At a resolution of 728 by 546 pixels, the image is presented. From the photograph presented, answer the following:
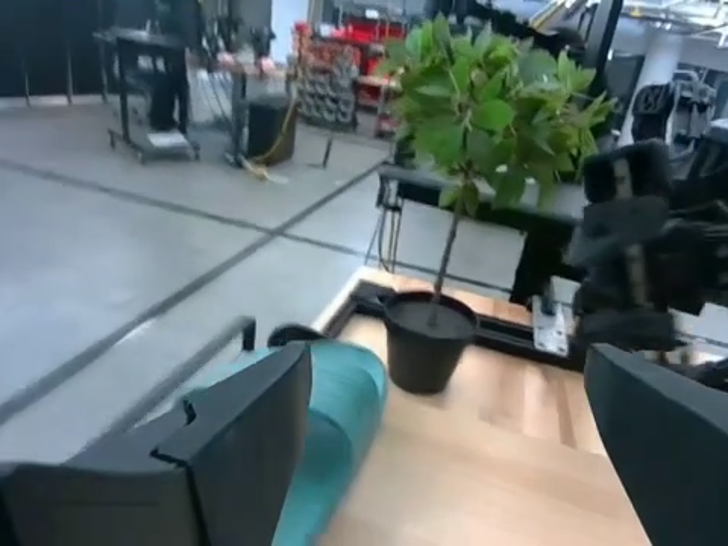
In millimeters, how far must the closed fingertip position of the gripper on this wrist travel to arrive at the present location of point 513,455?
256

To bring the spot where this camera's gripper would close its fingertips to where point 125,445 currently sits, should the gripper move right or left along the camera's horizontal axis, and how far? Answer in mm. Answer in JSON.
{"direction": "left", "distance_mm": 50}

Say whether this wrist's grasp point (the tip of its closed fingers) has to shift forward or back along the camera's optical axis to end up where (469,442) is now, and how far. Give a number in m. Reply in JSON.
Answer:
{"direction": "forward", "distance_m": 0.226}

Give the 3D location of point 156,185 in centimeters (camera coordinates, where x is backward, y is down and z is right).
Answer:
(-358.2, -61.2, -144.2)

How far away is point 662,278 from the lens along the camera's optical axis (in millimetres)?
333

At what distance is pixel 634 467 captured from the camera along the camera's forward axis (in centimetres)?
8.4

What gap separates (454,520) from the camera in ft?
0.900

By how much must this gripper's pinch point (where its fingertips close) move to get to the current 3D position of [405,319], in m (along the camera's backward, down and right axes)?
(-0.510, 0.038, 0.034)

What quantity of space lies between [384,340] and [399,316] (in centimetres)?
9.4

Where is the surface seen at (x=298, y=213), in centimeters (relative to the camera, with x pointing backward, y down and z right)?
(-353.3, -42.3, -45.5)

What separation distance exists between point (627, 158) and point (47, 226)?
3.076 metres

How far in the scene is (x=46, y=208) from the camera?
2967 mm

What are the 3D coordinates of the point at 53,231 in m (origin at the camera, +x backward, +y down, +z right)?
(-2.726, -0.220, -1.627)

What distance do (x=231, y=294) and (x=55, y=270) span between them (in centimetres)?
78.8

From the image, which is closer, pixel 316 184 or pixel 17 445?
pixel 17 445

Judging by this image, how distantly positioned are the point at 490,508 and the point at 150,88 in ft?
14.518

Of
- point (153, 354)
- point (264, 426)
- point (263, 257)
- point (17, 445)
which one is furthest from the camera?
point (263, 257)

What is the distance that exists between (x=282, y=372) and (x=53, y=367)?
6.676 feet

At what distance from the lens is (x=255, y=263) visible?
2.781m

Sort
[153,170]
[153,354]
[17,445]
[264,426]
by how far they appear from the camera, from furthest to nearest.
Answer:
[153,170] → [153,354] → [17,445] → [264,426]

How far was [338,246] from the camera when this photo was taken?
3137 mm

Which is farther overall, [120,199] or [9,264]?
[120,199]

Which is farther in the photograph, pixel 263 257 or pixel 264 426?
pixel 263 257

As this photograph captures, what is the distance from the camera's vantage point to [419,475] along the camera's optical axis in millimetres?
302

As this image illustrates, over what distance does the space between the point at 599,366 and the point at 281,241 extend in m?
3.051

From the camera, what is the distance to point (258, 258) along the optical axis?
282.7 cm

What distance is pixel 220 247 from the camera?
2.850 metres
